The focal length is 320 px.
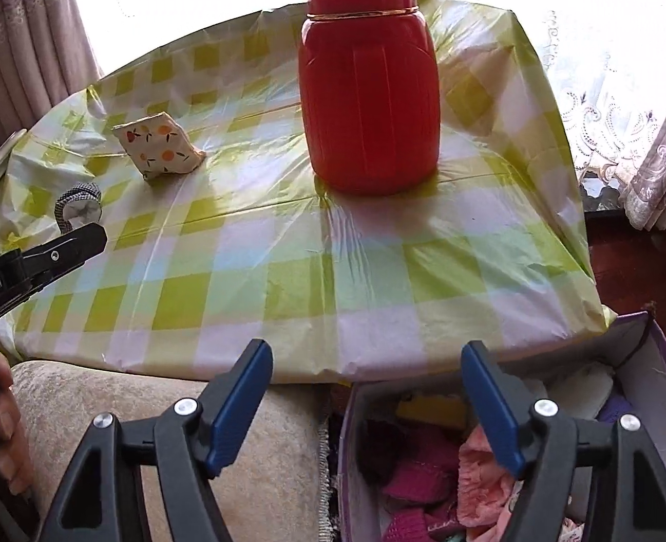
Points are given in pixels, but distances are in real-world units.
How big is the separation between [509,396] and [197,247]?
0.291 m

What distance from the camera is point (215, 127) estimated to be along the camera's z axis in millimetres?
462

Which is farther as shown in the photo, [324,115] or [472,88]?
[472,88]

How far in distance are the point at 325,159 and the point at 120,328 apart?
253 mm

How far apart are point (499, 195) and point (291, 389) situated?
24.8 centimetres

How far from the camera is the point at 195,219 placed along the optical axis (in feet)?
1.044

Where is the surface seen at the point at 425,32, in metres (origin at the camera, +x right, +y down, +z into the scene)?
(0.069, -0.191, 0.191)

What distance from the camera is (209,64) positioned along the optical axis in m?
0.499

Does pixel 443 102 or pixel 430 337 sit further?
pixel 443 102

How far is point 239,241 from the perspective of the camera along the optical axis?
285mm

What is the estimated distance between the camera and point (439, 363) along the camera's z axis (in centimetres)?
19.1

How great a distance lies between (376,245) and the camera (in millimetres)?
253

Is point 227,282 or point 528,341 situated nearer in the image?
point 528,341

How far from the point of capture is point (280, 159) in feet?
1.172

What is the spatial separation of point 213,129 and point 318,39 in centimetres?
32.9

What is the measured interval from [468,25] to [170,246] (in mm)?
445

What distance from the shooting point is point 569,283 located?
0.193 metres

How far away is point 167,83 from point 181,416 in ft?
2.235

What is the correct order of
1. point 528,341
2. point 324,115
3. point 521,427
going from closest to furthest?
point 521,427
point 528,341
point 324,115

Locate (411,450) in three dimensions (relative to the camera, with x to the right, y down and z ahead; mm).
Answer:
(63, 156, 236)

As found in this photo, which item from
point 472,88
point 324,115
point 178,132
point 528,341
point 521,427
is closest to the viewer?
point 521,427

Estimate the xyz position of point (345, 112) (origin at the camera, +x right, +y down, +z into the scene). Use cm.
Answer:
(0.8, -12.2, 22.3)

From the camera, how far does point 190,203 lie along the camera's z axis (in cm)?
33.9
